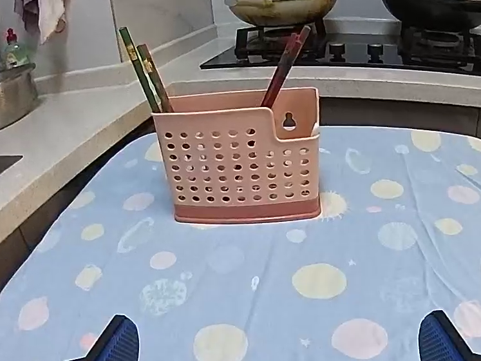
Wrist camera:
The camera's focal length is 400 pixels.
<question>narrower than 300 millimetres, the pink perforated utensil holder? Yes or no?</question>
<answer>yes</answer>
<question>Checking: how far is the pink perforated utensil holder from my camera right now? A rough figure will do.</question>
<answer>440 millimetres</answer>
